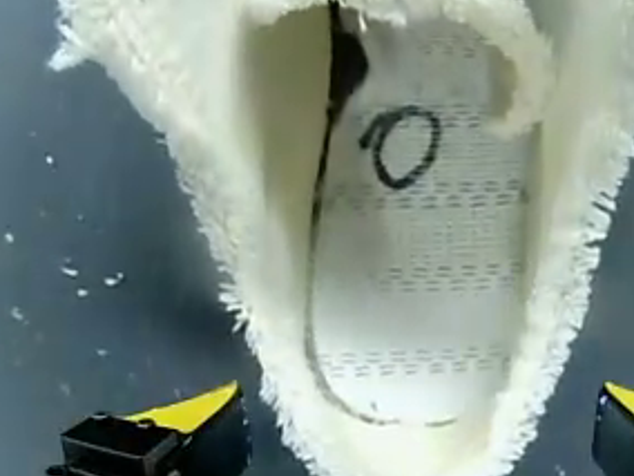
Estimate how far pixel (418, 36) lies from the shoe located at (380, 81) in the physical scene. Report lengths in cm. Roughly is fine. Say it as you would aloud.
two centimetres
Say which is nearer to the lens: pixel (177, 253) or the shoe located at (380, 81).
the shoe located at (380, 81)
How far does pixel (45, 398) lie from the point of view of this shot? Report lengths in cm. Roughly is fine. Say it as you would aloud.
seventeen centimetres
